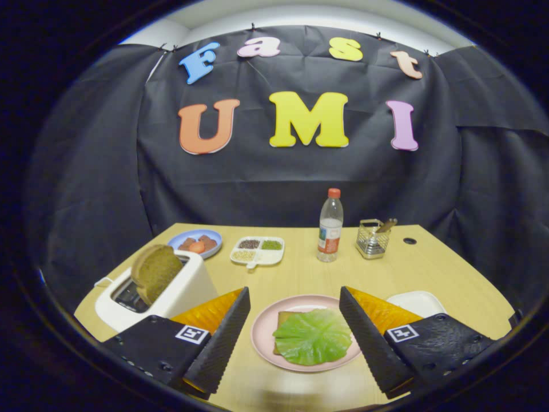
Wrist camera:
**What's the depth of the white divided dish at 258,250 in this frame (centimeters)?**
Its depth is about 55.9 cm.

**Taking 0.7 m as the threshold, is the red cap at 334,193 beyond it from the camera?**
No

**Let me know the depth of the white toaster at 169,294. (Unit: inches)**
Maybe 7.0 in.

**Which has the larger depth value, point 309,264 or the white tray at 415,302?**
Point 309,264.

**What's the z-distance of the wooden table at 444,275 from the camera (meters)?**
Around 0.316 m.

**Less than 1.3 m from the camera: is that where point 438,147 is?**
Yes

